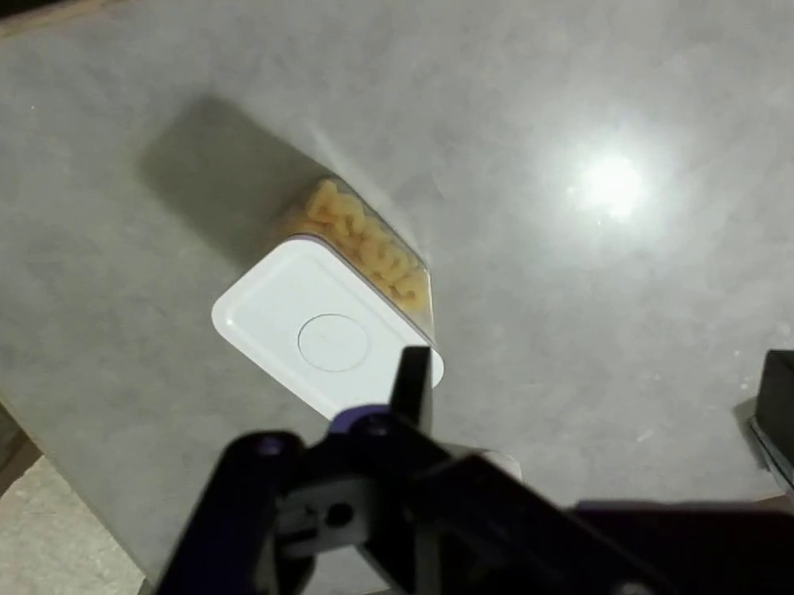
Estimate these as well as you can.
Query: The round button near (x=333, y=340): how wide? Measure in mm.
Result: 51 millimetres
